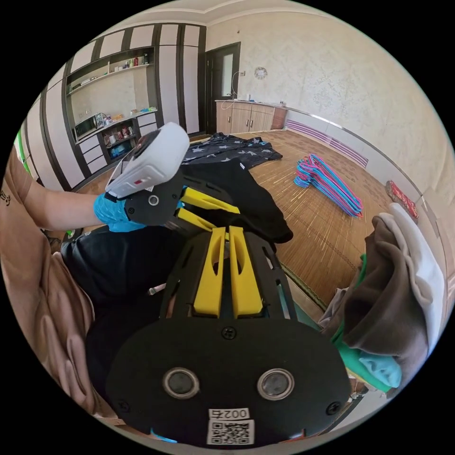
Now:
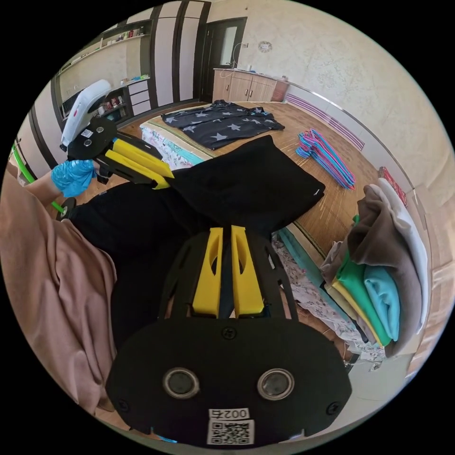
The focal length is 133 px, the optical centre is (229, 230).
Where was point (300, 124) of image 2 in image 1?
[301, 150]
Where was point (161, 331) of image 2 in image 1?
on the gripper
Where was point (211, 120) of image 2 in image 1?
[205, 155]
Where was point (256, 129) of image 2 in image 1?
[251, 161]
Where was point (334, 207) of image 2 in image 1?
[340, 243]
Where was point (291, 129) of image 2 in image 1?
[290, 156]
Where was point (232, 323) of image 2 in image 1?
on the gripper
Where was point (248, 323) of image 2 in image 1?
on the gripper
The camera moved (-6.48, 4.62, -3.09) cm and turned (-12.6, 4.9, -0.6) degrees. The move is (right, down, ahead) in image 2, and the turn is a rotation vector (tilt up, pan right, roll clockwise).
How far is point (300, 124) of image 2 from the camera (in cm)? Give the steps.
Match in image 1: (301, 150)
Lens distortion: too large to triangulate
Depth ≈ 71.3 cm
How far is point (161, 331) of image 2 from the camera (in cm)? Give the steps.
Match in image 1: it moves with the camera, so can't triangulate
Depth ≈ 4.2 cm
